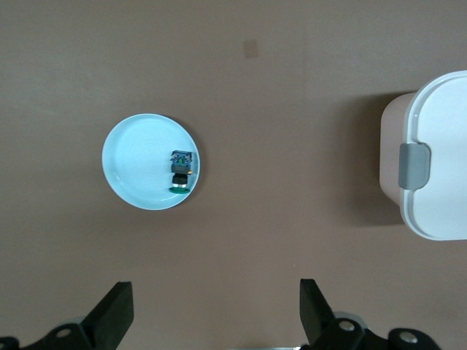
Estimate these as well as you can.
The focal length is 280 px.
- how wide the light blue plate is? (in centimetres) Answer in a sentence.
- I'd put it at 18.5 cm.
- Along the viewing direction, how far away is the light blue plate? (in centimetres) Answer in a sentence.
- It's 53.6 cm away.
